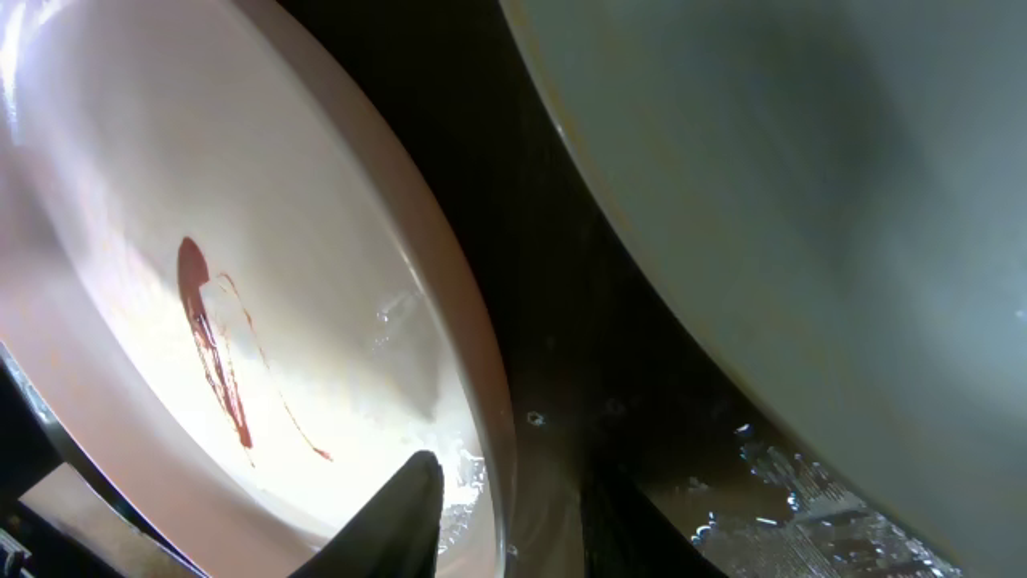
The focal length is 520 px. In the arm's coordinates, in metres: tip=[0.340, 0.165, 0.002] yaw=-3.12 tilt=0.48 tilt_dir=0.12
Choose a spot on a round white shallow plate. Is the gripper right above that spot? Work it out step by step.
Round white shallow plate: at (247, 337)
Where the gripper would land: (510, 474)
Error right in the picture ≈ -0.076 m
Error up in the picture ≈ 0.005 m
Picture right, in the arm's axes = (cos(yaw), sin(yaw)) = (cos(-3.12), sin(-3.12)) = (-1.000, -0.022)
Picture up, in the arm's axes = (-sin(yaw), cos(yaw)) = (0.022, -1.000)
Move = error right · picture right + error up · picture up = -0.076 · (-1.000, -0.022) + 0.005 · (0.022, -1.000) = (0.076, -0.003) m
Target = tip + move = (0.340, 0.165) + (0.076, -0.003) = (0.416, 0.162) m
Distance to move = √(0.076² + (-0.003)²) = 0.076 m
Lined up (within 0.02 m)? 0.076 ≥ 0.02, so no
